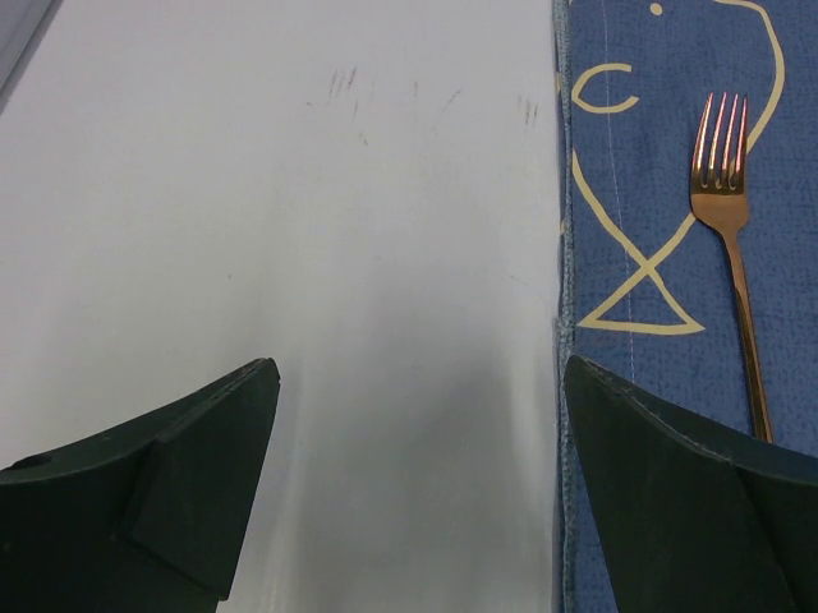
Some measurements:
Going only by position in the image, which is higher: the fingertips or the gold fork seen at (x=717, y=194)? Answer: the gold fork seen at (x=717, y=194)
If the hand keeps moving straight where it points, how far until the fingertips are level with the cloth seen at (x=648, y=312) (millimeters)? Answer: 38
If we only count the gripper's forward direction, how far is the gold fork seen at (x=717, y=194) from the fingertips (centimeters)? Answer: 8.9
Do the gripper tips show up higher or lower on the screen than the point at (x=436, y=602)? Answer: higher
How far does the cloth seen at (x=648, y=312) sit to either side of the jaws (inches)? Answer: right: 3.4
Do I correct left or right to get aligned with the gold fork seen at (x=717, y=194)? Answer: right
